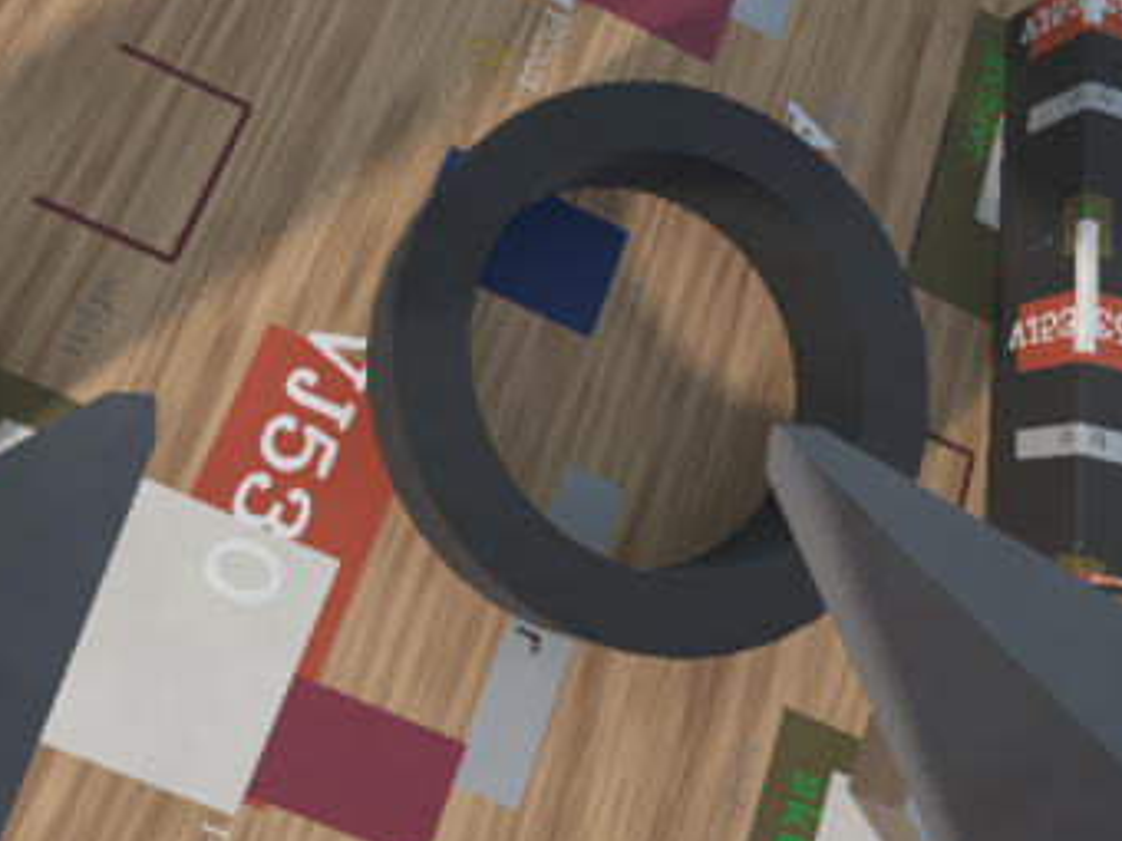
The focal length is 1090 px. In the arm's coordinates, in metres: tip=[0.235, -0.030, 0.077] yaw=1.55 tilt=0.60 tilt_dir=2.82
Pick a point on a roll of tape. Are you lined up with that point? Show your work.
Roll of tape: pixel (803, 275)
Going straight down, the gripper lands at: (431, 442)
Gap right in the picture ≈ 0.075 m
Gap up in the picture ≈ 0.039 m
Picture right, in the arm's axes = (cos(yaw), sin(yaw)) = (cos(1.55), sin(1.55)) = (0.021, 1.000)
Picture up, in the arm's axes = (-sin(yaw), cos(yaw)) = (-1.000, 0.021)
Move = gap right × picture right + gap up × picture up = 0.075 × (0.021, 1.000) + 0.039 × (-1.000, 0.021) = (-0.037, 0.076) m
New position = tip + move = (0.235, -0.030) + (-0.037, 0.076) = (0.198, 0.046) m
Distance to move = √((-0.037)² + 0.076²) = 0.085 m
Lined up (within 0.02 m)? 0.085 ≥ 0.02, so no
